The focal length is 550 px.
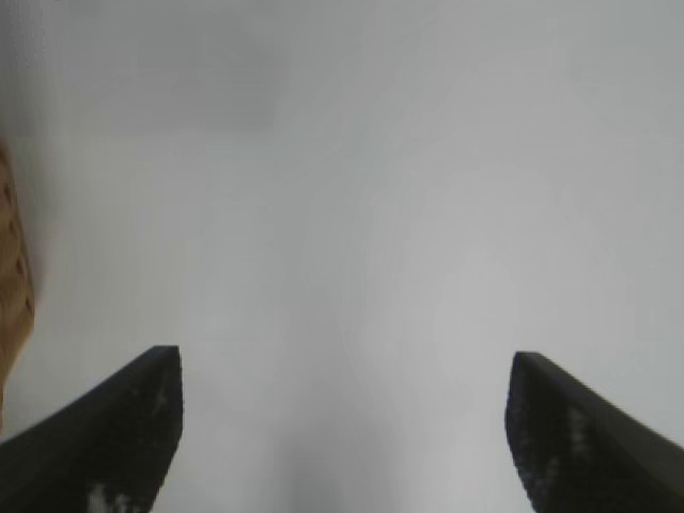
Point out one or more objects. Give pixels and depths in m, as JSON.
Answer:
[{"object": "basket", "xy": [13, 300], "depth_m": 0.275}]

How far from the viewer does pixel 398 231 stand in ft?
1.018

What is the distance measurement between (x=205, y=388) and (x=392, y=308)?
0.120 metres

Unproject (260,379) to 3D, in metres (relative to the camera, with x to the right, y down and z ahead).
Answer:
(-0.050, 0.080, 0.325)

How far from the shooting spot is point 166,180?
30.1 centimetres

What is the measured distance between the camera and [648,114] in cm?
30.3

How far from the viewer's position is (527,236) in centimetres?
31.4

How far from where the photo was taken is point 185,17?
286 millimetres

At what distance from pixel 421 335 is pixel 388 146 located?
11.1cm

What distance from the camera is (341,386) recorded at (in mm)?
328

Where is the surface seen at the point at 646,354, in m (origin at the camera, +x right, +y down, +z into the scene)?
(0.179, 0.065, 0.330)

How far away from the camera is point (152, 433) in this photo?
104 millimetres

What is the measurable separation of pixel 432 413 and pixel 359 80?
0.652ft

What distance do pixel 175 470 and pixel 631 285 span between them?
0.292m

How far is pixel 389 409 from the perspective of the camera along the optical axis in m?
0.331
